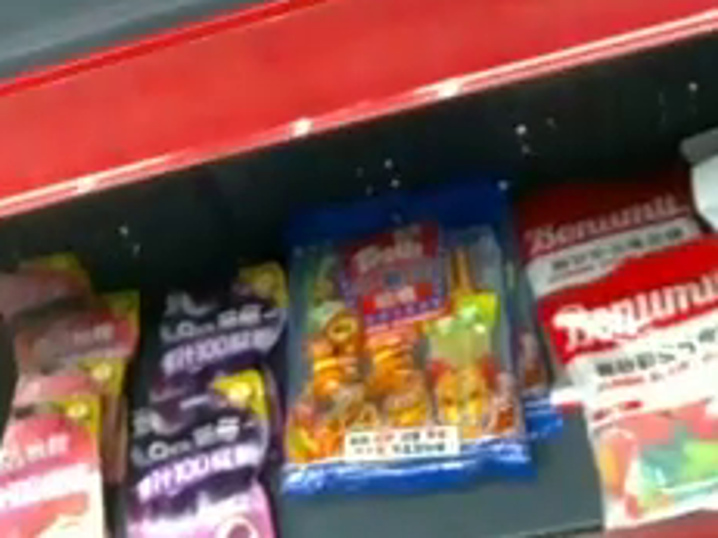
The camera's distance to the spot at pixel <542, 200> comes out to 30 in.
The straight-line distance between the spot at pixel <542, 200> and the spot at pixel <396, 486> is 10 in.
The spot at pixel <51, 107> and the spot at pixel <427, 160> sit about 18 in from each other.
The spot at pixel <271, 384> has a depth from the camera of 29 in.
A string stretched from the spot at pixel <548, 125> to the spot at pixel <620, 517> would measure 11 in.
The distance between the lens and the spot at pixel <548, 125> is 30 in.
